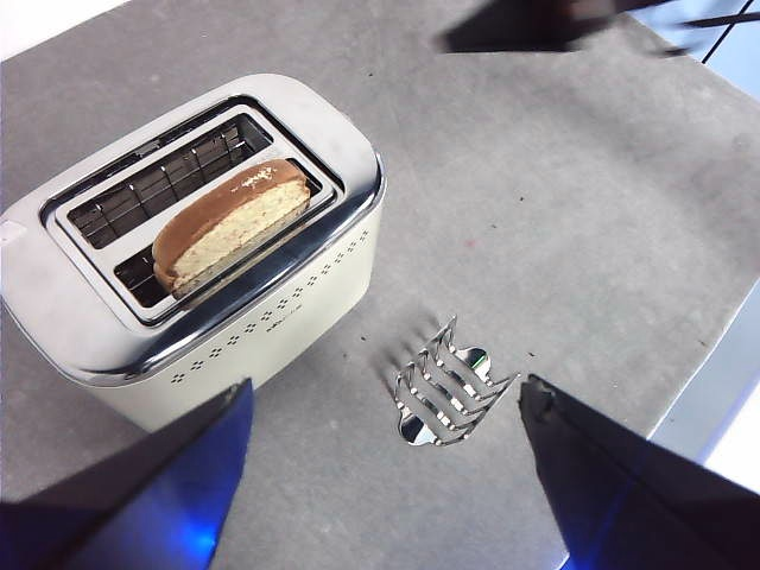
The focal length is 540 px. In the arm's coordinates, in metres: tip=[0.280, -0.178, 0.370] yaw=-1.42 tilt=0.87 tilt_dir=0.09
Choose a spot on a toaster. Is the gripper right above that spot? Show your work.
Toaster: at (151, 353)
Where the gripper would land: (361, 532)
Offset right in the image: about -0.127 m
Offset up in the image: about 0.080 m
Image right, in the arm's axes = (cos(yaw), sin(yaw)) = (cos(-1.42), sin(-1.42)) = (0.150, -0.989)
Image up, in the arm's axes = (-sin(yaw), cos(yaw)) = (0.989, 0.150)
Move = offset right * image right + offset up * image up = -0.127 * (0.150, -0.989) + 0.080 * (0.989, 0.150) = (0.060, 0.138) m
Goal = tip + move = (0.280, -0.178) + (0.060, 0.138) = (0.340, -0.040) m
Length of the move = sqrt(0.060^2 + 0.138^2) = 0.150 m
Lined up (within 0.02 m)? 0.150 >= 0.02, so no
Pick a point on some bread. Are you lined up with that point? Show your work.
Bread: at (230, 220)
Where the gripper would land: (361, 532)
Offset right in the image: about -0.081 m
Offset up in the image: about 0.143 m
Image right, in the arm's axes = (cos(yaw), sin(yaw)) = (cos(-1.42), sin(-1.42)) = (0.150, -0.989)
Image up, in the arm's axes = (-sin(yaw), cos(yaw)) = (0.989, 0.150)
Move = offset right * image right + offset up * image up = -0.081 * (0.150, -0.989) + 0.143 * (0.989, 0.150) = (0.129, 0.102) m
Goal = tip + move = (0.280, -0.178) + (0.129, 0.102) = (0.409, -0.076) m
Length of the move = sqrt(0.129^2 + 0.102^2) = 0.164 m
Lined up (within 0.02 m)? 0.164 >= 0.02, so no
